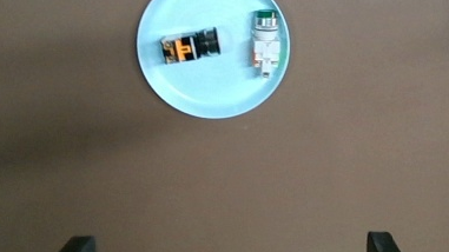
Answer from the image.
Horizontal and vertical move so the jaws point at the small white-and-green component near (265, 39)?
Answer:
That's 1.1 centimeters right and 6.6 centimeters up.
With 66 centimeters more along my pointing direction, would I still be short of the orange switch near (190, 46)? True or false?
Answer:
False.
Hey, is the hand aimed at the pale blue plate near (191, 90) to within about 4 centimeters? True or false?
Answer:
False.
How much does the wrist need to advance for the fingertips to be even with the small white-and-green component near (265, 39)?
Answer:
38.9 centimeters or so.
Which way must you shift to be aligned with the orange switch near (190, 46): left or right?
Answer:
I'd say left.
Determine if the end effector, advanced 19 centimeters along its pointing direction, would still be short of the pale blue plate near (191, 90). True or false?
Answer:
True.
